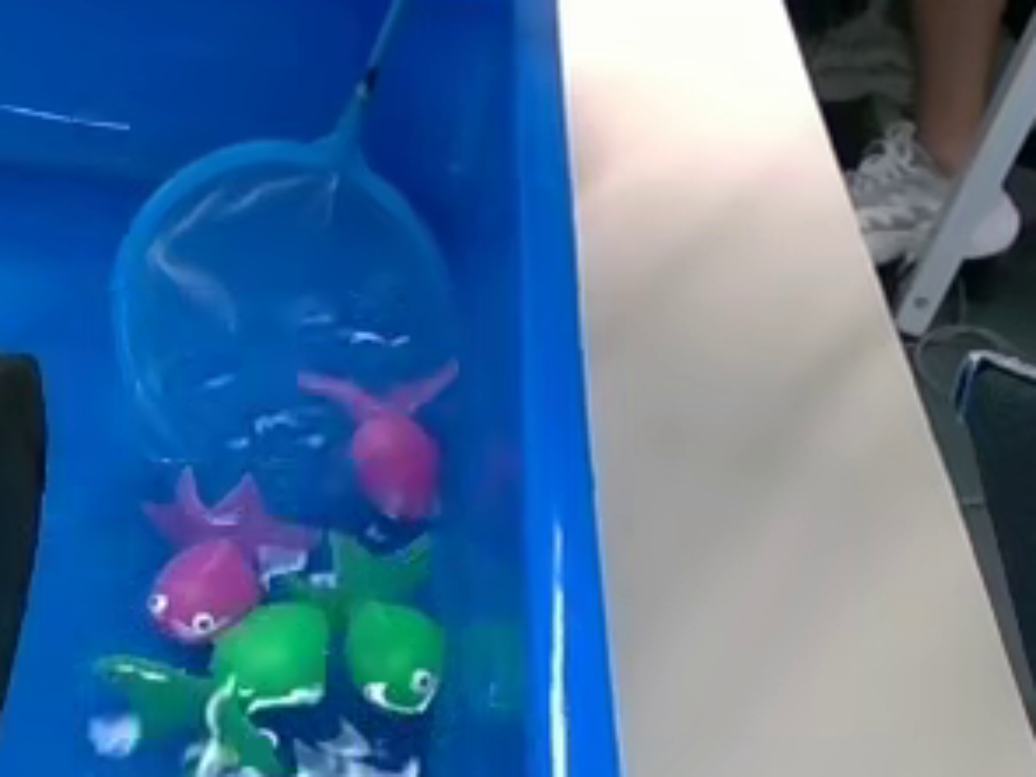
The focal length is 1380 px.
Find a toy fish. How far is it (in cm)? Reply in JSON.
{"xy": [309, 649], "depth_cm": 23.5}
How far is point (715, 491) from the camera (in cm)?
32.4
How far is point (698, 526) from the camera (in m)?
0.312
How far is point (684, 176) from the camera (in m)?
0.433
